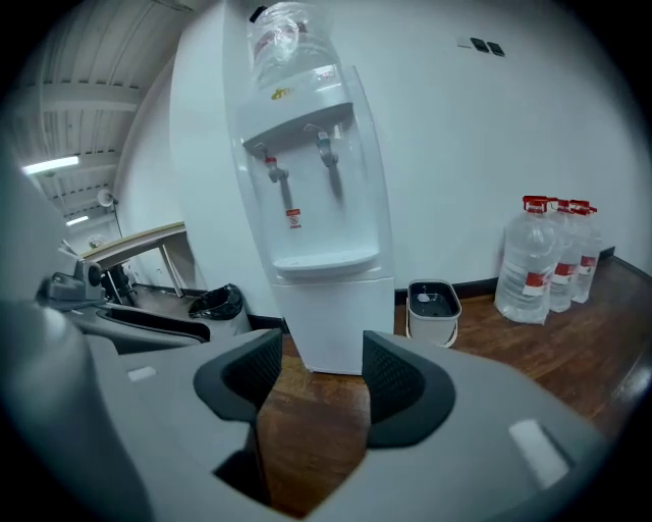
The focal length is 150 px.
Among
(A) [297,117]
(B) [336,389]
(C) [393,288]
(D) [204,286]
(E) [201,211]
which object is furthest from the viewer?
(D) [204,286]

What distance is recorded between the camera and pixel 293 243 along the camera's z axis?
350 mm

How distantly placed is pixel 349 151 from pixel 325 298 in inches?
12.19

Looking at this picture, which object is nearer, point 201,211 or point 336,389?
point 336,389

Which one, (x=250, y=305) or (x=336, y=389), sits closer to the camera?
(x=336, y=389)

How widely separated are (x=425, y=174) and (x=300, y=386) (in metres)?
0.921

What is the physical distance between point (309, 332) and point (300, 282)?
16.4 cm

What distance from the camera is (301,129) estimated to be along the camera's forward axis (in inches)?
9.60

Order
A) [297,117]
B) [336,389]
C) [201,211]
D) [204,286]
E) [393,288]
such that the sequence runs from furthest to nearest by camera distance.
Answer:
[204,286]
[201,211]
[336,389]
[393,288]
[297,117]

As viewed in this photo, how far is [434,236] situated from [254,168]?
27.55 inches

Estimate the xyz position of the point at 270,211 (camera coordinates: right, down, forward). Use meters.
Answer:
(-0.123, -0.100, 0.327)

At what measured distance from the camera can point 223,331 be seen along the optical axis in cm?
51.8

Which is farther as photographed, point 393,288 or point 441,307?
point 441,307

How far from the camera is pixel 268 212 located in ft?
1.070

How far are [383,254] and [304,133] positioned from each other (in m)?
0.283

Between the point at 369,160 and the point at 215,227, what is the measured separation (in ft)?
2.247

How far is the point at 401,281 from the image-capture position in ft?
2.269

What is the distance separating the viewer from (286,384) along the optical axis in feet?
1.447

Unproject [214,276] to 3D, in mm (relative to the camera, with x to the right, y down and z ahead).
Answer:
(-604, 114, 726)

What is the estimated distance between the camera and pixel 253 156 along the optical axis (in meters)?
0.282

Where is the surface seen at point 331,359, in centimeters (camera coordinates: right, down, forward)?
(1.9, 32.2, 42.4)

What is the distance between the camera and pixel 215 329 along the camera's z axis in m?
0.503

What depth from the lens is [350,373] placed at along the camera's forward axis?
430 mm
